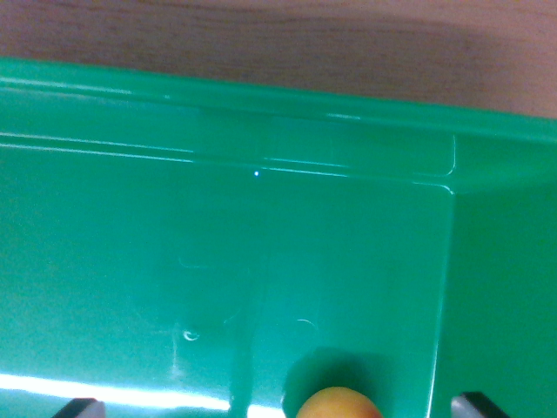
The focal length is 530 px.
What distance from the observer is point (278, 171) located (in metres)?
0.353

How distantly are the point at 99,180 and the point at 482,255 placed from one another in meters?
0.247

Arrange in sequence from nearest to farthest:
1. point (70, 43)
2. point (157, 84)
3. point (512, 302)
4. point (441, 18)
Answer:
1. point (157, 84)
2. point (512, 302)
3. point (70, 43)
4. point (441, 18)

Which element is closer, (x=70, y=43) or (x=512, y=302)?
(x=512, y=302)

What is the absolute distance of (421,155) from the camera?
292 mm

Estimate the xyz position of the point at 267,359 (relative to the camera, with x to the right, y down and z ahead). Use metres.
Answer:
(-0.010, 0.099, 0.365)

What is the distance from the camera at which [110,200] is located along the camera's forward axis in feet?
1.122

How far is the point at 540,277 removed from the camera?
29.0 cm

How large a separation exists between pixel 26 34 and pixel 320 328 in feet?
0.879

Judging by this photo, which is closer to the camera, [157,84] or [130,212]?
[157,84]

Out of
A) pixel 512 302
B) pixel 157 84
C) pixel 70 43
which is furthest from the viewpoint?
pixel 70 43

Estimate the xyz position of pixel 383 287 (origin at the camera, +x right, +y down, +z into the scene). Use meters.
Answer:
(0.070, 0.051, 0.370)

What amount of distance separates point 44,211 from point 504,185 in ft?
0.929

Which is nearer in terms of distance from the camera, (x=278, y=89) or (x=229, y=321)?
(x=278, y=89)

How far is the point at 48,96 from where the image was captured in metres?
0.229

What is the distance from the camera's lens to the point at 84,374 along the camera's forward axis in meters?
0.350

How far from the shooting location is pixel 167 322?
354 mm

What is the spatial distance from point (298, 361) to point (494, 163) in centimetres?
18.2

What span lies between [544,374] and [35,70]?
28.3 centimetres

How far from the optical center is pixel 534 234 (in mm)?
296

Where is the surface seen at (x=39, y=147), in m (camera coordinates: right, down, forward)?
(-0.151, -0.042, 0.333)

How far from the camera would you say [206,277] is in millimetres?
354

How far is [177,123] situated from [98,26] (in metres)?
0.123
